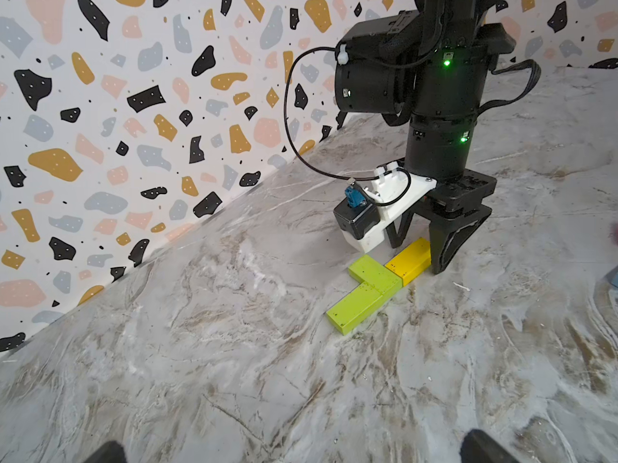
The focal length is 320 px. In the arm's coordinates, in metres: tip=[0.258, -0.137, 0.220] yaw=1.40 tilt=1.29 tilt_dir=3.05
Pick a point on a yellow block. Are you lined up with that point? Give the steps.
Yellow block: pixel (408, 264)
Spot straight below the gripper: below the picture
Offset right in the picture ≈ 0.101 m
Offset up in the picture ≈ 0.244 m
Picture right, in the arm's axes = (cos(yaw), sin(yaw)) = (cos(1.40), sin(1.40)) = (0.170, 0.985)
Picture up, in the arm's axes = (-sin(yaw), cos(yaw)) = (-0.985, 0.170)
Move = offset right × picture right + offset up × picture up = 0.101 × (0.170, 0.985) + 0.244 × (-0.985, 0.170) = (-0.223, 0.141) m
New position = tip + move = (0.258, -0.137) + (-0.223, 0.141) = (0.035, 0.004) m
Length of the move = √((-0.223)² + 0.141²) = 0.264 m
Lined up (within 0.02 m)? 0.264 ≥ 0.02, so no
